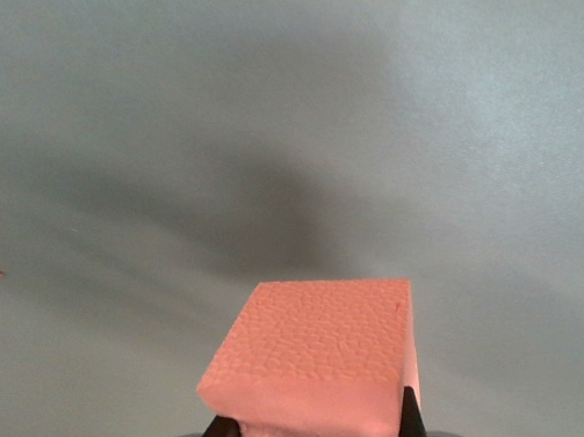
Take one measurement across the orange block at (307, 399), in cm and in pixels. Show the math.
Real size: about 5.7 cm
Edges: (203, 399), (401, 399)
Size in the image = 401 - 203 = 198 px
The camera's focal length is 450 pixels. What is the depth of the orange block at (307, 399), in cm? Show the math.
Distance from the camera = focal length * real size / size in the image = 450 * 5.7 / 198 = 13.0 cm
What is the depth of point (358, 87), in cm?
25.7
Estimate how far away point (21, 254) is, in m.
0.310
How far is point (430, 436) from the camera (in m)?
0.122
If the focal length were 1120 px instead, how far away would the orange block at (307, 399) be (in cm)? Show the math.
Distance from the camera = focal length * real size / size in the image = 1120 * 5.7 / 198 = 32.2 cm
